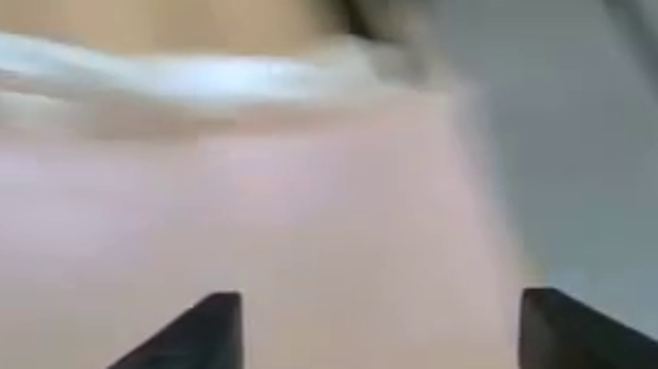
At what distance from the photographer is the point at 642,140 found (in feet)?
5.053

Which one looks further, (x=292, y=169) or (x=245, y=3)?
(x=245, y=3)

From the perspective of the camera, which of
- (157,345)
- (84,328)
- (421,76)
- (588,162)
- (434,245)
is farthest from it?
(588,162)

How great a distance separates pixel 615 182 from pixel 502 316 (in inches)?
49.68

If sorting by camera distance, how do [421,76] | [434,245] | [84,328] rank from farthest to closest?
1. [421,76]
2. [434,245]
3. [84,328]

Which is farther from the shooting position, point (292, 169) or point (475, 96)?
point (475, 96)

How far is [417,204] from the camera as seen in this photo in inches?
11.75

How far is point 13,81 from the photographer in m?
0.278

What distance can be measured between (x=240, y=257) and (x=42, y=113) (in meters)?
0.088

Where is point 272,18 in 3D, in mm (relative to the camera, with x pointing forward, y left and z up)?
(395, 28, 83)

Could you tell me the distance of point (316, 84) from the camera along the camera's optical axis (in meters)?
0.334

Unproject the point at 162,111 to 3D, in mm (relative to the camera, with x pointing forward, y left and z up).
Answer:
(298, 63, 28)

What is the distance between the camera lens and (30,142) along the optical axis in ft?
0.881

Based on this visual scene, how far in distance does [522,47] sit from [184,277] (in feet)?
4.719

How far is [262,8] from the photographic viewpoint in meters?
0.396

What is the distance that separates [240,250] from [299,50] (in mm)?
146

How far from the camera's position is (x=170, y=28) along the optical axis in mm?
374

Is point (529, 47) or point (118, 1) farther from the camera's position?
point (529, 47)

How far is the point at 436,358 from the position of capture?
0.270 meters

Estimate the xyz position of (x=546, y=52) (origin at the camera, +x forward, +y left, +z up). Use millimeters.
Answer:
(1610, -438, 266)

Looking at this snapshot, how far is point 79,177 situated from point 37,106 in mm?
34

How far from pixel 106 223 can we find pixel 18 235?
1.10 inches

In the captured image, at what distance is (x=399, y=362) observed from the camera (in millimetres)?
265
